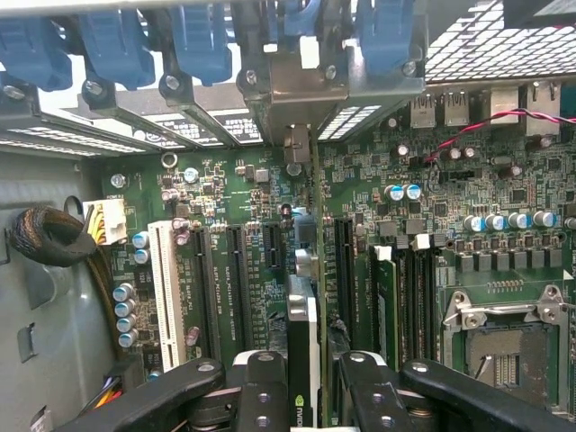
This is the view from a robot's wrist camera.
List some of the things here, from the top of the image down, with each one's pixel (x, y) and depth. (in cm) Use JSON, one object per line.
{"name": "blue plastic latch", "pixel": [298, 22], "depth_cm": 8.1}
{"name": "blue plastic latch", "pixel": [383, 31], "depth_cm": 7.7}
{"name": "blue plastic latch", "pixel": [116, 44], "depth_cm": 7.6}
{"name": "blue plastic latch", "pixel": [32, 50], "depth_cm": 7.8}
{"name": "blue plastic latch", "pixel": [202, 52], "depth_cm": 8.0}
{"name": "white power connector", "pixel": [107, 221], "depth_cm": 18.3}
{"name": "black braided cable", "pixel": [49, 236], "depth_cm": 14.9}
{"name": "green motherboard", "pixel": [467, 265], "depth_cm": 20.2}

